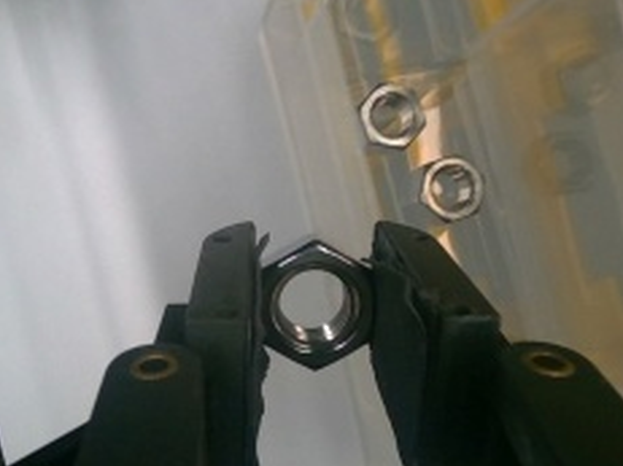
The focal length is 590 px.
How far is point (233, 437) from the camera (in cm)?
7.8
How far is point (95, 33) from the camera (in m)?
0.41
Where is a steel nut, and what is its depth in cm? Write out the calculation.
Location: (314, 346)
Edge pixels: (316, 241), (316, 367)
Span in the image = 367 − 241 = 126 px
Physical span ≈ 2.2 cm
Depth = focal length × physical span / span in the image = 590 × 2.2 / 126 = 10.3 cm
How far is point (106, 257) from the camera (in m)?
0.40
